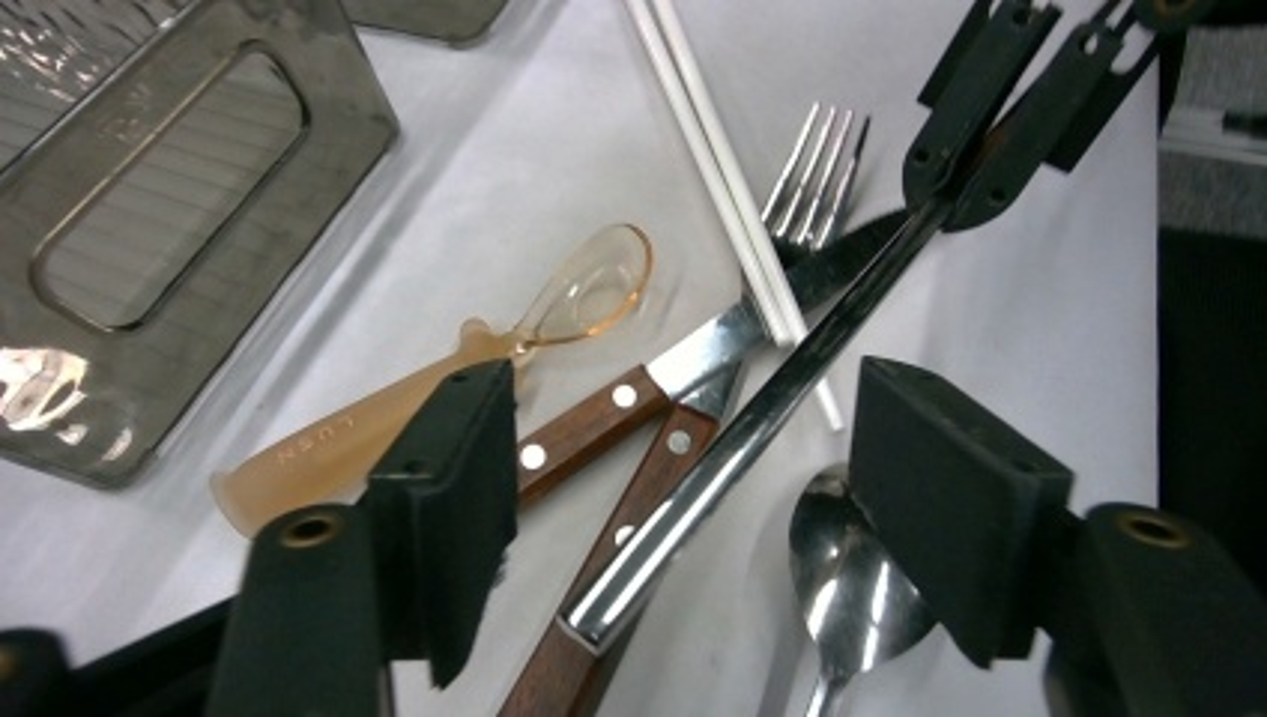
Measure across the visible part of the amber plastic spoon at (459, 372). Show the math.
Physical size ≈ 13.3 cm
Endpoints: (231, 518), (649, 252)
Apparent size = √((649 - 231)² + (518 - 252)²) = 495 px
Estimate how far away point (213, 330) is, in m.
0.18
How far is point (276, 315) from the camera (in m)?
0.20
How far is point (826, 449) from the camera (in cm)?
16.6
